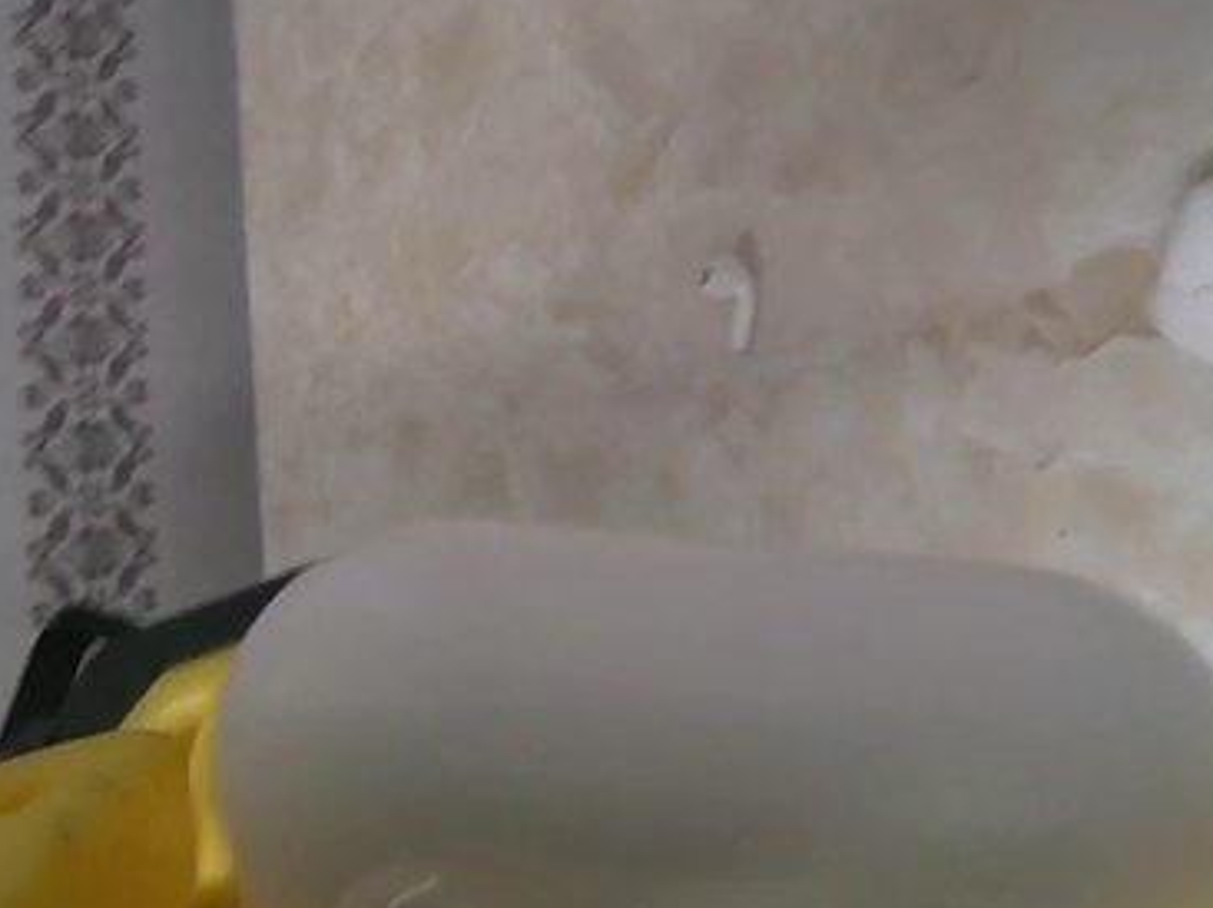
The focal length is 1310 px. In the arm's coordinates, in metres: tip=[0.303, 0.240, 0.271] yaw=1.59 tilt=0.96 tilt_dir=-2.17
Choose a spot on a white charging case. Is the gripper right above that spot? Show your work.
White charging case: at (737, 803)
Going straight down, the gripper lands at: (662, 794)
Gap right in the image ≈ 0.019 m
Gap up in the image ≈ 0.007 m
Image right, in the arm's axes = (cos(yaw), sin(yaw)) = (cos(1.59), sin(1.59)) = (-0.019, 1.000)
Image up, in the arm's axes = (-sin(yaw), cos(yaw)) = (-1.000, -0.019)
Move = gap right * image right + gap up * image up = 0.019 * (-0.019, 1.000) + 0.007 * (-1.000, -0.019) = (-0.007, 0.019) m
New position = tip + move = (0.303, 0.240) + (-0.007, 0.019) = (0.296, 0.259) m
Length of the move = sqrt((-0.007)^2 + 0.019^2) = 0.02025 m
Lined up (within 0.02 m)? 0.02025 >= 0.02, so no
